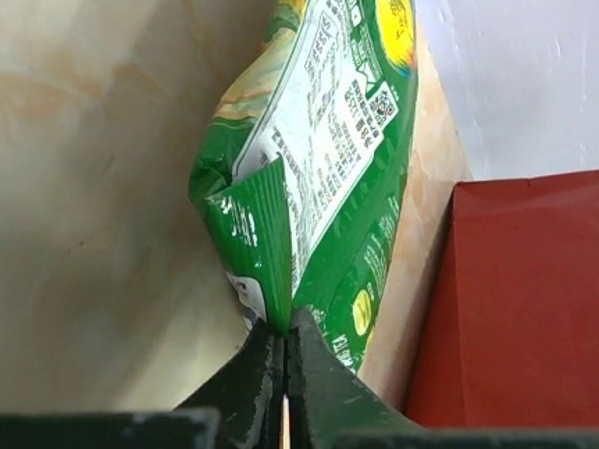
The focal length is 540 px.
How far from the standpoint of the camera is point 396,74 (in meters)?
0.172

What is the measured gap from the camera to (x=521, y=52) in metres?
0.401

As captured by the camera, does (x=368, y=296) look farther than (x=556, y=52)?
No

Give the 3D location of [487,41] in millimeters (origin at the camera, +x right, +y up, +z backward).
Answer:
(135, 132, -398)

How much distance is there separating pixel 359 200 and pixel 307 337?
5.6 centimetres

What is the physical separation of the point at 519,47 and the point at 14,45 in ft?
1.235

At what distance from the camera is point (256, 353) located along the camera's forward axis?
105 mm

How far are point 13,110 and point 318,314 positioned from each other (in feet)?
0.289

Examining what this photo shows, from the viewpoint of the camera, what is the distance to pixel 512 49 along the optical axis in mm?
401

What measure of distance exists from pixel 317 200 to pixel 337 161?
0.014 meters

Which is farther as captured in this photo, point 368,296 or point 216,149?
point 368,296

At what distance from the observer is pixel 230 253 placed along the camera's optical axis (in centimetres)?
11.3

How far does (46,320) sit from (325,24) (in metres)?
0.097

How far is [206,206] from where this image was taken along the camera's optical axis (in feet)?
0.353

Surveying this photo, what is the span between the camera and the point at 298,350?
10.8 centimetres

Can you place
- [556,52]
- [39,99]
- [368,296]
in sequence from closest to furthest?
[39,99] → [368,296] → [556,52]

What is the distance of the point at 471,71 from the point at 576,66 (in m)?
0.073

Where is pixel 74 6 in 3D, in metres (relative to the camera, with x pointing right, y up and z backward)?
(-0.047, 0.045, -0.112)

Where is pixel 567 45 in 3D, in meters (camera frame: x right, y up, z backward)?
(0.186, 0.124, -0.386)

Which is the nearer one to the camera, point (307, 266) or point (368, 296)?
point (307, 266)

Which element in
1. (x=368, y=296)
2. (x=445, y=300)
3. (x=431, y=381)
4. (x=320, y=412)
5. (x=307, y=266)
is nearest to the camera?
(x=320, y=412)

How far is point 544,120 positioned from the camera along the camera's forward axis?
1.554 feet

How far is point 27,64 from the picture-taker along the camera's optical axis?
10.3cm
